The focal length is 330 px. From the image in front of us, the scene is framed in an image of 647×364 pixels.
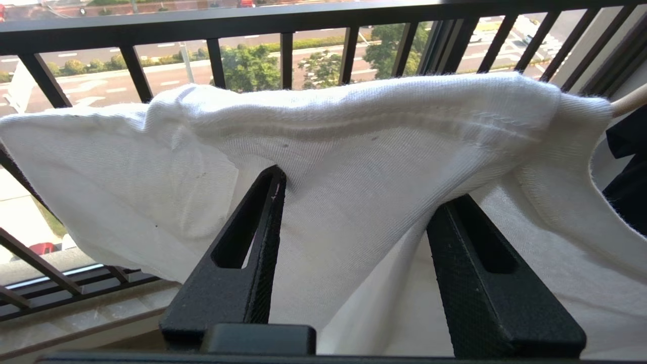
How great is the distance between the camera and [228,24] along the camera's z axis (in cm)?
39.2

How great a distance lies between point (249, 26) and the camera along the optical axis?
1.313ft

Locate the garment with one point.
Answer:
(354,151)

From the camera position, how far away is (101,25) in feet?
1.201
